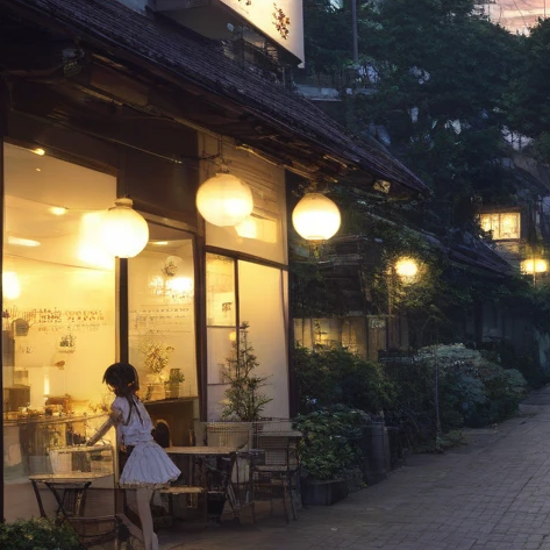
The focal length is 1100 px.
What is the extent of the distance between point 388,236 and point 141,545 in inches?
482

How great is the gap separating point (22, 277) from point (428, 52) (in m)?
22.5

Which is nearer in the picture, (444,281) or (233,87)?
(233,87)

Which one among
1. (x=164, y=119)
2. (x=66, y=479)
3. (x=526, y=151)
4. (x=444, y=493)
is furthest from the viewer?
(x=526, y=151)

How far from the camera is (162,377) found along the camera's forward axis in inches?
492

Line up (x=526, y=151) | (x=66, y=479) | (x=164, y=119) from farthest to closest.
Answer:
(x=526, y=151)
(x=164, y=119)
(x=66, y=479)

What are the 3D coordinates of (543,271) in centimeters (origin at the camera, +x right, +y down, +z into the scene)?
(1027, -14, 4194)

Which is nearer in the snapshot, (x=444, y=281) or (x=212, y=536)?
(x=212, y=536)

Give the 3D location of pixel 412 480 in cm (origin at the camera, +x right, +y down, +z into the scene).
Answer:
(202, 300, 1649)

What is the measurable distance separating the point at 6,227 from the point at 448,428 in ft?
51.6

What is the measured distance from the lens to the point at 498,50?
30.6 m

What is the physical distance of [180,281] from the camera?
1261cm

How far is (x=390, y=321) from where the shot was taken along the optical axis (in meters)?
26.6

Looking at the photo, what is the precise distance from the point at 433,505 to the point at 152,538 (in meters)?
5.28

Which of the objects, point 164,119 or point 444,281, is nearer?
point 164,119

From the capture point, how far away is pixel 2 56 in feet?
26.0

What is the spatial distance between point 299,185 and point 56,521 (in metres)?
8.68

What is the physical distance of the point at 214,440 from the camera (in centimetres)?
1303

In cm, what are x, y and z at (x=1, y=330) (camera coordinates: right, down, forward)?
(-210, 42, 859)

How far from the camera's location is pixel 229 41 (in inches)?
534

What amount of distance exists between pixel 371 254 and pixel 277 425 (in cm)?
885

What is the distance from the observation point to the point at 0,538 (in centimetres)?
820

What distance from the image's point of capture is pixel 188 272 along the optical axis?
41.7 feet
